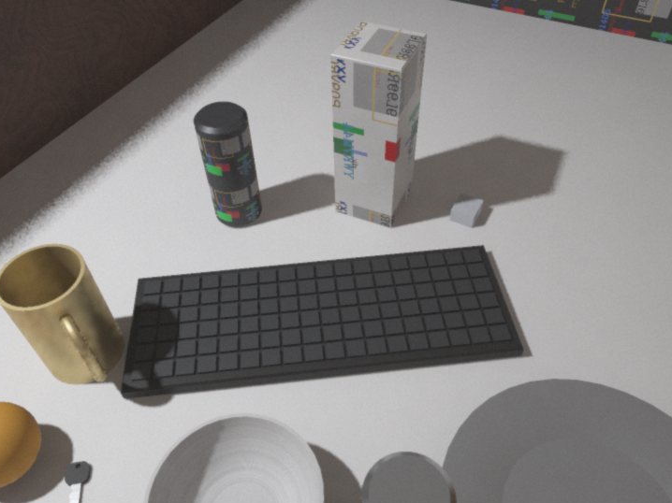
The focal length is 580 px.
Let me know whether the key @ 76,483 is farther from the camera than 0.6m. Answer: No.
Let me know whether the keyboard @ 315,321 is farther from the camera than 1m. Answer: No.
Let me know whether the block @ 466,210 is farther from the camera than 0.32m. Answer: Yes.
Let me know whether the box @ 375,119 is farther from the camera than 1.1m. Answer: No.
